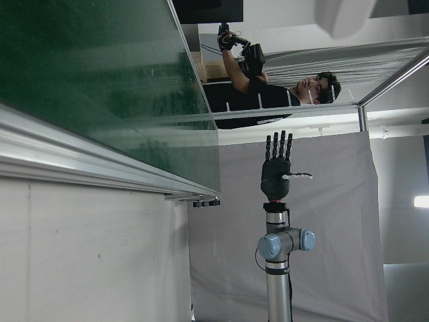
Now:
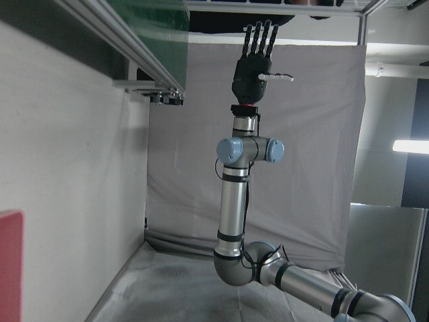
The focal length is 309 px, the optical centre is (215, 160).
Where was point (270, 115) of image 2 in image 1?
[295, 200]
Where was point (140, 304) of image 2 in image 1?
out of view
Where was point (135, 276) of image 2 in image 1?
out of view
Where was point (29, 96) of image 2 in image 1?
[123, 235]
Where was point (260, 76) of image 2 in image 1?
[284, 177]
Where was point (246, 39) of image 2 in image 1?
[267, 147]
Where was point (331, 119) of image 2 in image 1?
[350, 197]
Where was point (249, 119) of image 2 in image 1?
[280, 213]
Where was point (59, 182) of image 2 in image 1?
[139, 297]
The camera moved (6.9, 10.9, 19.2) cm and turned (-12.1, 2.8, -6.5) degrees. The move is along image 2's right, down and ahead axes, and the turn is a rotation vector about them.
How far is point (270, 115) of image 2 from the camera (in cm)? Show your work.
Same point in image 1: (295, 200)
Lens distortion: small
Corrected for the turn = (295, 200) rotated by (12.1, -2.8, 6.5) degrees = (277, 142)
Disparity in y = 142 − 115 = 27 px
Pixels from centre = 142 − 160 = -18 px
Depth = (focal length × move down − pixels from centre × move ahead) ÷ disparity = (309 × 10.9 − (-18) × 19.2) ÷ 27 = (3368.1 − (-345.6)) ÷ 27 = 3713.7 ÷ 27 = 137.5 cm
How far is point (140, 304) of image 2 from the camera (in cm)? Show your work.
Same point in image 1: out of view, so can't triangulate
Depth by eye ≈ 100.3 cm
